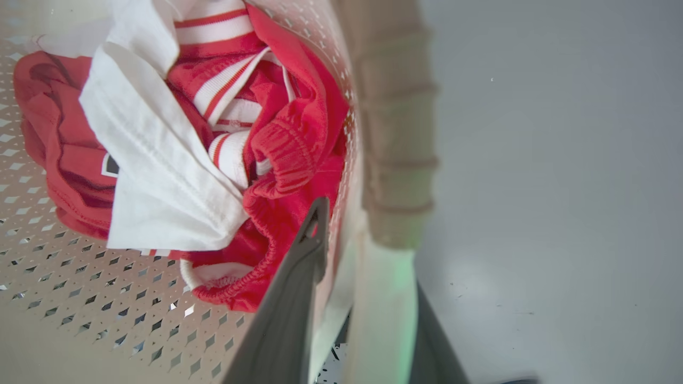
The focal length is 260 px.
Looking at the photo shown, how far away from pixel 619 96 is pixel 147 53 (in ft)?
1.242

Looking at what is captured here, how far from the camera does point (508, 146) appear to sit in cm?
26.3

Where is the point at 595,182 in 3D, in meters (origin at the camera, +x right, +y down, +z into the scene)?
(0.270, -0.007, 0.267)

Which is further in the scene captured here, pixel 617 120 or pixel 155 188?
pixel 617 120

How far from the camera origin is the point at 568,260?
0.299 metres

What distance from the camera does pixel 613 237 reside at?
0.948 feet

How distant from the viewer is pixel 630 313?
1.013 feet

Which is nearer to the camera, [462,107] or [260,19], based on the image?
[260,19]

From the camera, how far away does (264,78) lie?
0.515 feet

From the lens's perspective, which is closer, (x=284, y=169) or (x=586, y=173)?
(x=284, y=169)

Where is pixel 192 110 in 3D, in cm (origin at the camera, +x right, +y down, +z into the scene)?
(-8.6, -4.6, 15.4)

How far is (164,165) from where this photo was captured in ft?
0.463

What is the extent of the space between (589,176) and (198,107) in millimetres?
364

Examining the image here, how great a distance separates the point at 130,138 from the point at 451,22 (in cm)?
25.1

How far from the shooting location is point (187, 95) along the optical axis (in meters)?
0.155

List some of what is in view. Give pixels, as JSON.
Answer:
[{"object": "white handle", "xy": [381, 298]}, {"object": "basket", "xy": [80, 298]}]

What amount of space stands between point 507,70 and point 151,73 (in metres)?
0.274

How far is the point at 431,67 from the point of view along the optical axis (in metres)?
0.235
